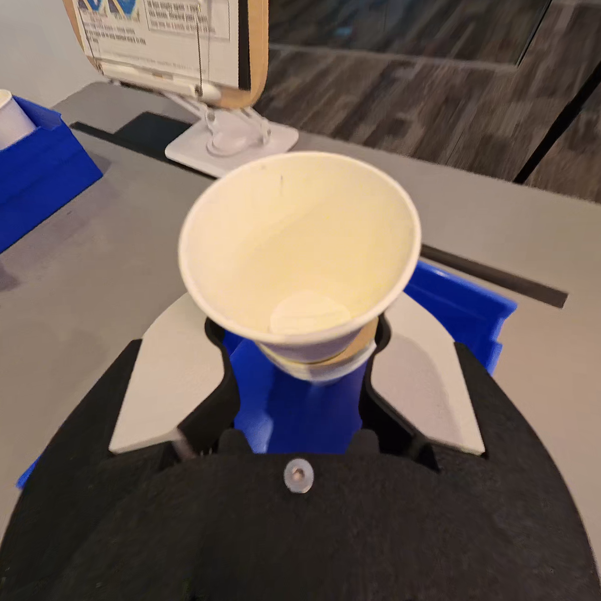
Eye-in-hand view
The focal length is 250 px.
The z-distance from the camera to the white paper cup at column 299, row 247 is 15.0 centimetres.
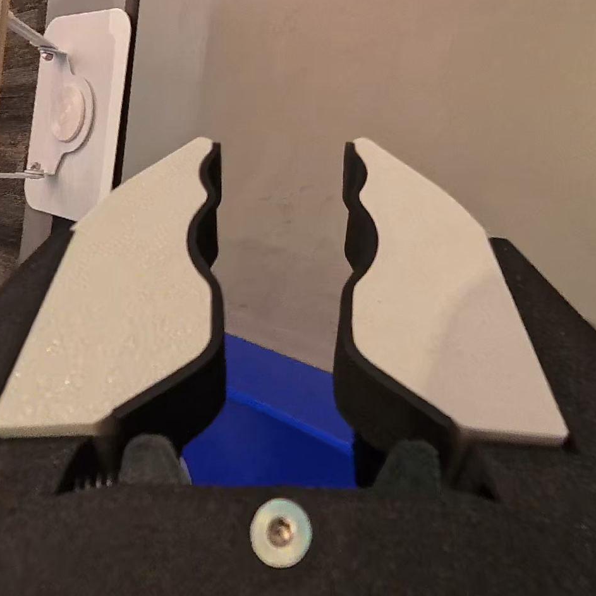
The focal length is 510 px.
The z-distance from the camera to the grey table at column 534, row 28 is 26.9 centimetres.
